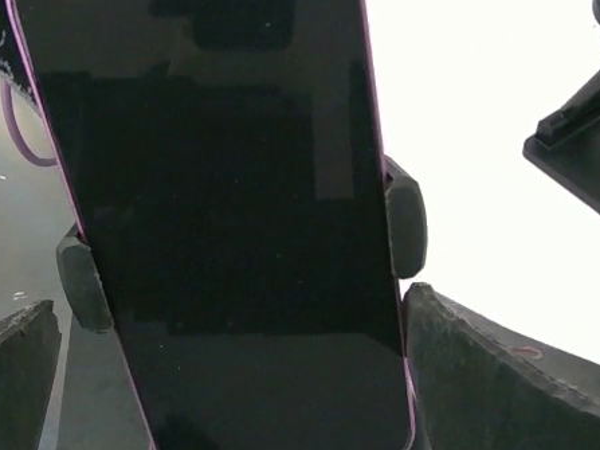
For the point at (588,206) versus the point at (487,366), closer to the camera is the point at (487,366).
Of the two, the point at (168,438) and the point at (36,395), the farther is the point at (168,438).
From the lens, the point at (153,300) is about 130 mm away.
The actual distance between the point at (588,206) and the point at (487,366) is close to 309 mm.
When the point at (224,96) and the point at (20,169) are compared by camera distance, the farther is the point at (20,169).
As the crow flies, the point at (168,438) to the point at (153,300) is 42 mm.
The estimated distance from the point at (20,169) to the point at (36,395) is 472 mm.
